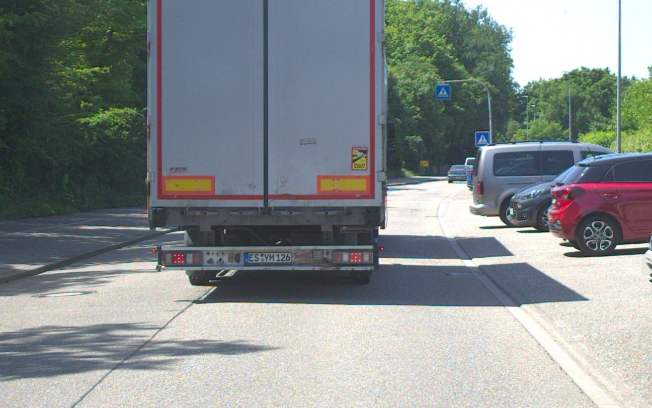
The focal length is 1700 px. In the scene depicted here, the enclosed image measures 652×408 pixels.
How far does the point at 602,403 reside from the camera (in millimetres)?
10493

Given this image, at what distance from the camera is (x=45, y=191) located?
162ft

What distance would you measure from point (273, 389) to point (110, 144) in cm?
4225

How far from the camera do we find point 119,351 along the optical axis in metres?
13.4

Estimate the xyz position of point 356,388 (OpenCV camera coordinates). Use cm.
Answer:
(20, 119, 1103)

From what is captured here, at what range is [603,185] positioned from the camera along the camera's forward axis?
25371 millimetres

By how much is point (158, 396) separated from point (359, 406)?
1.38m

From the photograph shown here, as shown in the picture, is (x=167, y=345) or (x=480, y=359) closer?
(x=480, y=359)

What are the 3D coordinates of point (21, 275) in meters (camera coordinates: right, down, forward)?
(-4.22, 0.99, 23.67)

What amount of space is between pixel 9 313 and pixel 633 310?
6.15 m

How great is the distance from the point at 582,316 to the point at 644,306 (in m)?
1.01

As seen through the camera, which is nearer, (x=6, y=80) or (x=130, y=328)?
(x=130, y=328)

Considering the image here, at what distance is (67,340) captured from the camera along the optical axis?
1434 cm

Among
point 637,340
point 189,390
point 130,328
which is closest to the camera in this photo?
point 189,390

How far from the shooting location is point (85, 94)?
48.2 m

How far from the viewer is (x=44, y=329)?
15307 millimetres

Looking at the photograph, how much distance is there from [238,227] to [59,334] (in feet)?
20.4

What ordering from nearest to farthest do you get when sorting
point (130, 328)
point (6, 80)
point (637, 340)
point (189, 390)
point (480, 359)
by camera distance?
point (189, 390) → point (480, 359) → point (637, 340) → point (130, 328) → point (6, 80)

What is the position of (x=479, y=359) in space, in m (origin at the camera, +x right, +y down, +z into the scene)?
(1.13, 1.14, 12.53)

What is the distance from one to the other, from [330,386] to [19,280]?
12.3 metres

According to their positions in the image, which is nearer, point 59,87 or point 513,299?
point 513,299

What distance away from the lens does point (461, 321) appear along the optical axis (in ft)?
50.6

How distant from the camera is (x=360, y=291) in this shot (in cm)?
1846
